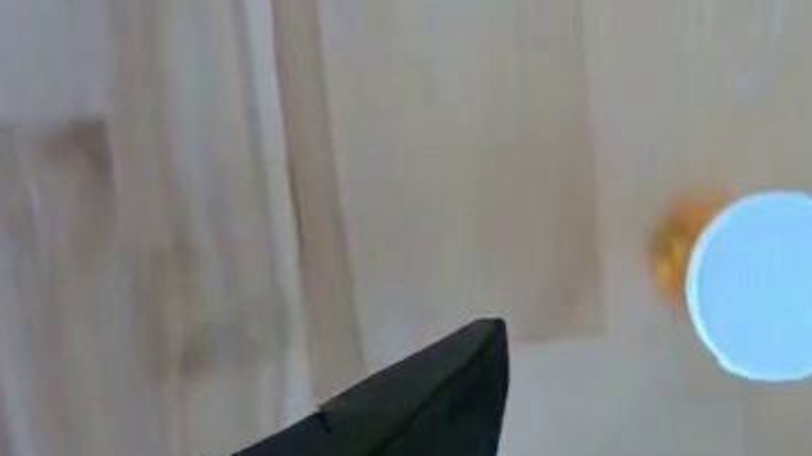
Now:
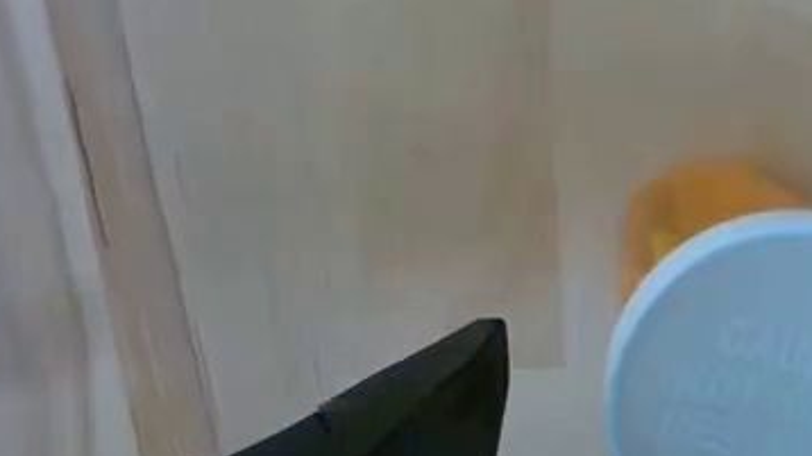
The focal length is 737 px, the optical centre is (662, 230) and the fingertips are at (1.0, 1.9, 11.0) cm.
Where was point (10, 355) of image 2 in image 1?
[234, 348]
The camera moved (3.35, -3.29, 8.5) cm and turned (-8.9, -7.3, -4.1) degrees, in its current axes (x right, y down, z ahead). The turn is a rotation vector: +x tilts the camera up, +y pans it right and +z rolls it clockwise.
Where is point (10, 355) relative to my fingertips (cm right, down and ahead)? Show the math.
Match in image 1: (234, 348)
Lens distortion: small
Without the rotation = (234, 348) rotated by (8.9, 7.3, 4.1) degrees = (352, 203)
Disparity in x = 352 - 10 = 342 px
Pixels from centre = 352 - 662 = -310 px
Depth = (focal length * move right - pixels from centre * move ahead) / disparity = (737 * 3.35 - (-310) * 8.5) / 342 = (2468.95 - (-2635)) / 342 = 5103.95 / 342 = 14.9 cm
Right of the camera ≈ -13.4 cm
Down from the camera ≈ 2.6 cm
From the fingertips = (right, down, depth) - fingertips = (-13.4, 2.6, 14.9) - (1.0, 1.9, 11.0) = (-14.4, 0.7, 3.9) cm
Is that point where the fingertips would close? no
